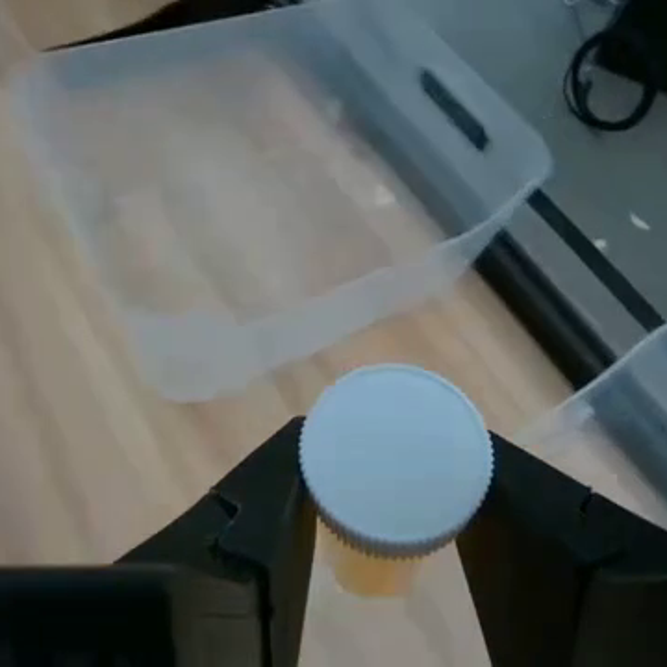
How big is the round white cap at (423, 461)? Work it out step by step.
Physical span ≈ 2.5 cm
Edges: (301, 461), (491, 461)
Span in pixels = 491 - 301 = 190 px
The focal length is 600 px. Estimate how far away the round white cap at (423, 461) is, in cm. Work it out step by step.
Distance from the camera = focal length · physical span / span in pixels = 600 · 2.5 / 190 = 7.9 cm
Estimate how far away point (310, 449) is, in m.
0.078
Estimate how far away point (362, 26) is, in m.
0.306
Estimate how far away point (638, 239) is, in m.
1.594
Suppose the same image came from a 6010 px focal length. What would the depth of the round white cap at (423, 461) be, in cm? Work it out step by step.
Distance from the camera = focal length · physical span / span in pixels = 6010 · 2.5 / 190 = 79.1 cm
